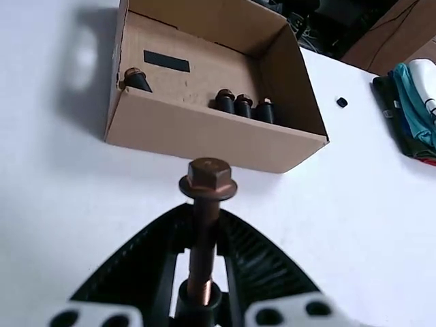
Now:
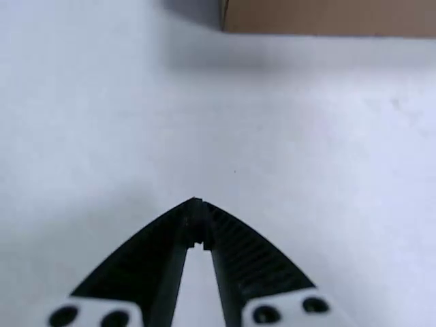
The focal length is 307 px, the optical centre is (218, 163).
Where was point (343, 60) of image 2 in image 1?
hidden
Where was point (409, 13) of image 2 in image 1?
[242, 155]
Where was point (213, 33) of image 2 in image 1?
[96, 142]
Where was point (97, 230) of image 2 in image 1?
out of view
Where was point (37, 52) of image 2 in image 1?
out of view
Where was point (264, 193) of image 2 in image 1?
hidden
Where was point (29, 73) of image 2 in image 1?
out of view
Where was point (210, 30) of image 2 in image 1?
[94, 139]
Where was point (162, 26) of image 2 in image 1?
[51, 128]
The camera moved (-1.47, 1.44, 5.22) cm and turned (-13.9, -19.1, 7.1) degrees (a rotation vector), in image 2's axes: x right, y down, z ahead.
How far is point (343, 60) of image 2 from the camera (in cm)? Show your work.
Same point in image 1: hidden, so can't triangulate
Depth ≈ 21.0 cm
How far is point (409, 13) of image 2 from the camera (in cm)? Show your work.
Same point in image 1: (242, 155)
Lens distortion: small
With the camera's turn undone = (242, 155) rotated by (13.9, 19.1, -7.1) degrees = (349, 63)
Disparity in x = 349 - 409 = -60 px
Pixels from centre = 349 - 218 = 131 px
Depth = (focal length · move right - pixels from centre · move ahead) / disparity = (307 · (-1.47) - 131 · 5.22) / (-60) = (-451.29 - 683.82) / (-60) = -1135.11 / (-60) = 18.9 cm
